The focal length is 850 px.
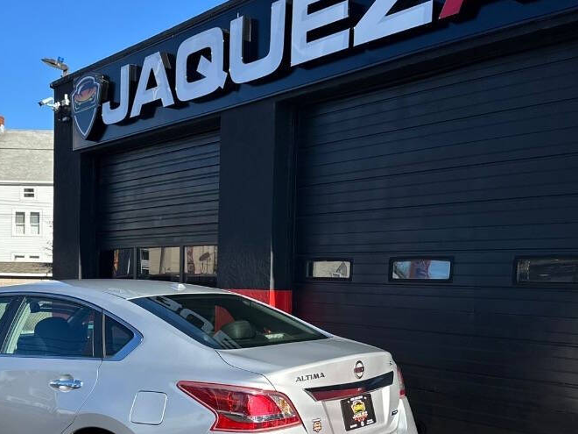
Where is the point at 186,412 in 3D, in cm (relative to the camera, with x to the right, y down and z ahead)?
(-53, 101, 428)

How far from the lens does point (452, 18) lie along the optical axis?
272 inches

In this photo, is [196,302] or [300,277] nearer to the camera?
[196,302]

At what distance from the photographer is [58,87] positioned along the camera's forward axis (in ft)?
42.4

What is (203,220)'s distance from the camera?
33.2ft

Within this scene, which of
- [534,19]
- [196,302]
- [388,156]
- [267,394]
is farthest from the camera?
[388,156]

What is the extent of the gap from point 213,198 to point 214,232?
0.41 m

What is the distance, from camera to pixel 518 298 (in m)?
6.51

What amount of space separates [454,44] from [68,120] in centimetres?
732

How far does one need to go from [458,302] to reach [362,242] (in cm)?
125

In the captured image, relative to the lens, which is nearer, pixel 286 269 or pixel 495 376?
pixel 495 376

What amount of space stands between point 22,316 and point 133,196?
6.30 metres

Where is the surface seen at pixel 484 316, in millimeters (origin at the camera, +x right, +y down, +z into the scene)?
(1529, 784, 6754)

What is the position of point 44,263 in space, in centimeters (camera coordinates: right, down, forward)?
(-1215, 228, 4112)

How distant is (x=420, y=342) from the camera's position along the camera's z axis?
7.27m

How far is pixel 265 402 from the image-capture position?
4.20 meters

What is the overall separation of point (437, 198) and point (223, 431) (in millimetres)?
3679

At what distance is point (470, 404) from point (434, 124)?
7.74 feet

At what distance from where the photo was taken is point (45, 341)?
203 inches

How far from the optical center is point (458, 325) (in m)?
6.96

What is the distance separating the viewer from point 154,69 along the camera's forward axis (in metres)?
10.5

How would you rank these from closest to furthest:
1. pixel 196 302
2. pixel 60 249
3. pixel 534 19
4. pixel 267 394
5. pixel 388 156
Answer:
pixel 267 394 → pixel 196 302 → pixel 534 19 → pixel 388 156 → pixel 60 249

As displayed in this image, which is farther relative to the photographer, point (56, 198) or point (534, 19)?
point (56, 198)
